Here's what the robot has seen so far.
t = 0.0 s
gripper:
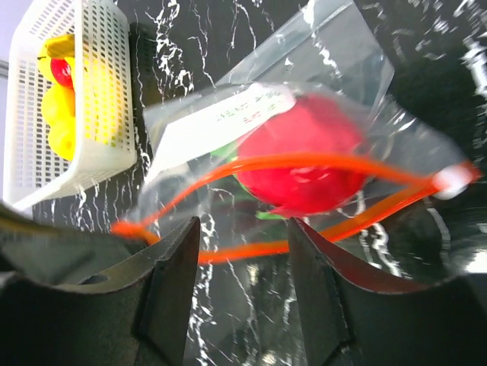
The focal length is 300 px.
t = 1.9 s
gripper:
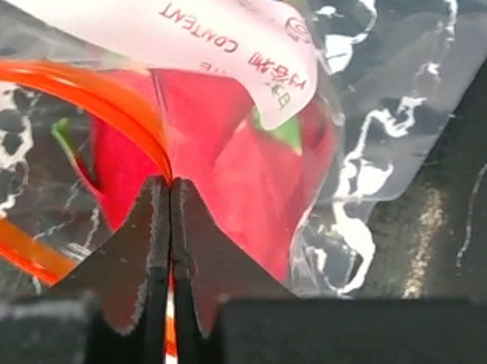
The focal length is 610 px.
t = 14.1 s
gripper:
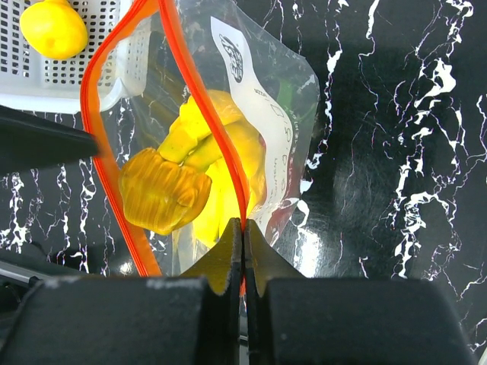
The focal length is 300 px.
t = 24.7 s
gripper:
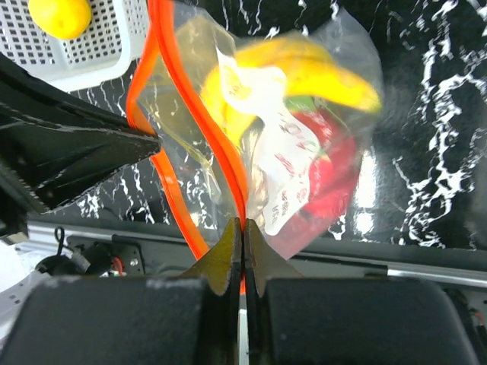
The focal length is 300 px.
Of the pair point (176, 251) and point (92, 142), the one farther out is point (176, 251).
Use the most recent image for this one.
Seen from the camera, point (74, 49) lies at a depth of 48.8 cm.
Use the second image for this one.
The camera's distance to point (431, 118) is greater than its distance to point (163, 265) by 20.0 cm.
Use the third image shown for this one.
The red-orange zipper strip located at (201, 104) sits 12.4 cm from the camera.
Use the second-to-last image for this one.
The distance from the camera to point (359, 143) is 36.5 cm.
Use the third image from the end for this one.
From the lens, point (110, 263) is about 9.2 cm away.
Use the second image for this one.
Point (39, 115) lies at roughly 27.7 cm from the camera.
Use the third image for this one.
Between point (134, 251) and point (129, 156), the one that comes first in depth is point (134, 251).
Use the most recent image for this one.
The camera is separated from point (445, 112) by 34.1 cm.
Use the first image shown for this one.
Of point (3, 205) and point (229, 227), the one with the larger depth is point (229, 227).
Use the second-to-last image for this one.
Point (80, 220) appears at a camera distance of 47.2 cm.
